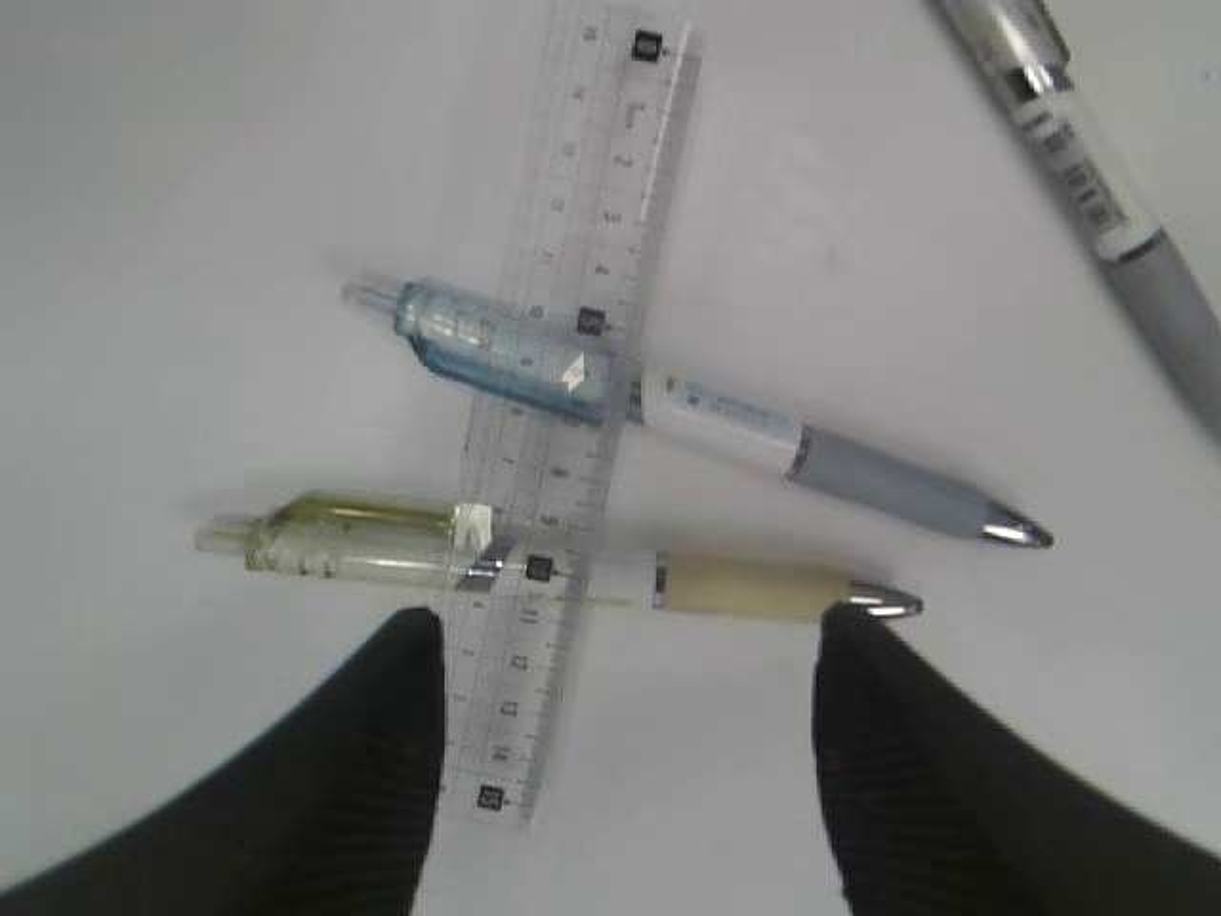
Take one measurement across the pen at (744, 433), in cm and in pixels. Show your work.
True size ≈ 14.9 cm
Opposite edges: (346, 298), (1052, 539)
Size in the image = √((1052 − 346)² + (539 − 298)²) = 746 px
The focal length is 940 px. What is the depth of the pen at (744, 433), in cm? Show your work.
Distance from the camera = focal length × true size ÷ size in the image = 940 × 14.9 ÷ 746 = 18.8 cm
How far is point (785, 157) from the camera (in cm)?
18.2
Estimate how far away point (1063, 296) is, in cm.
18.6
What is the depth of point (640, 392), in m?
0.18
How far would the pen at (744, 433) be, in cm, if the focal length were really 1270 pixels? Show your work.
Distance from the camera = focal length × true size ÷ size in the image = 1270 × 14.9 ÷ 746 = 25.4 cm
